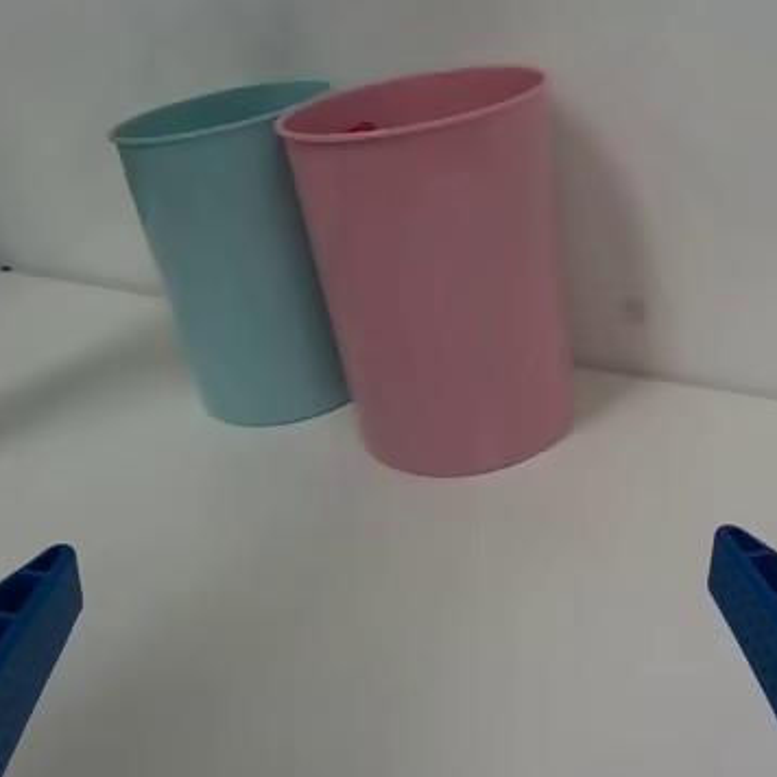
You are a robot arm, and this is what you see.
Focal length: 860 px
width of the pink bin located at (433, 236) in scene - 5 in.
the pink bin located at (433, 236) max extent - 11 in.
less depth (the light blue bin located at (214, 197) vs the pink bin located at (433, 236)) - The pink bin.
